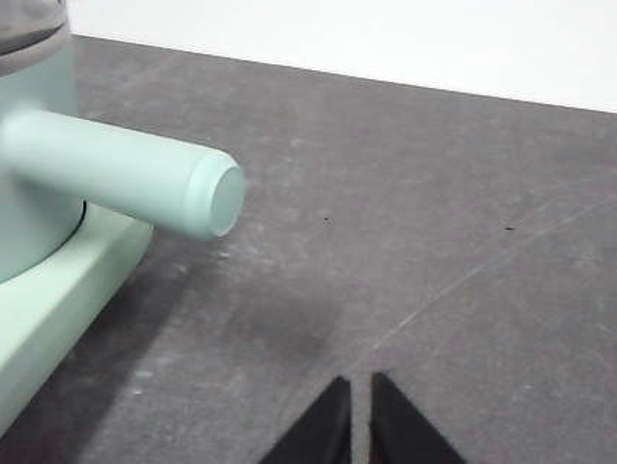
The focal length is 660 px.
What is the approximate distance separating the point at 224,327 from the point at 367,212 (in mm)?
155

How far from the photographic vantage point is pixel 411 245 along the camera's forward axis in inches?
16.57

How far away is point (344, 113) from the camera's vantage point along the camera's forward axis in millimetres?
619

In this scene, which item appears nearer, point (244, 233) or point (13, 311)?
point (13, 311)

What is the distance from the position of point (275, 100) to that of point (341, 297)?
31.4 centimetres

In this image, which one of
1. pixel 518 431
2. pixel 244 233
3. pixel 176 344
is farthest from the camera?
pixel 244 233

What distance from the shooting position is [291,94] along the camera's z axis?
2.137ft

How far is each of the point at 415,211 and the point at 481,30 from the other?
30.6 cm

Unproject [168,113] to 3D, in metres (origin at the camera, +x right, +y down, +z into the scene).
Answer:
(-0.119, -0.102, 0.580)

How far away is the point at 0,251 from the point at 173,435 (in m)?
0.10

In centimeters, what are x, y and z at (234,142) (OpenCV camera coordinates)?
(-5.9, -7.2, 53.8)

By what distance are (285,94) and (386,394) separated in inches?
22.23

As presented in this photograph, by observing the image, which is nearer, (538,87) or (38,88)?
(38,88)

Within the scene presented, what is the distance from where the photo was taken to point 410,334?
343mm

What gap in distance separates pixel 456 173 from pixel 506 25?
0.772 ft

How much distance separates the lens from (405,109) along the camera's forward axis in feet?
2.11

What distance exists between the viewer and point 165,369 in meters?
0.31

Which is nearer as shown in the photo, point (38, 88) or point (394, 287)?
point (38, 88)

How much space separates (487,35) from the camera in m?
0.68

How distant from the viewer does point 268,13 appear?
0.71 m

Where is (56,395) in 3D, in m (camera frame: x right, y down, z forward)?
(-0.108, 0.070, 0.292)

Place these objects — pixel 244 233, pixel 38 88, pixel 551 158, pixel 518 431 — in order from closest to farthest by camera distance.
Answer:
pixel 38 88 → pixel 518 431 → pixel 244 233 → pixel 551 158

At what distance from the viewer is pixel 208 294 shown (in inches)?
14.23
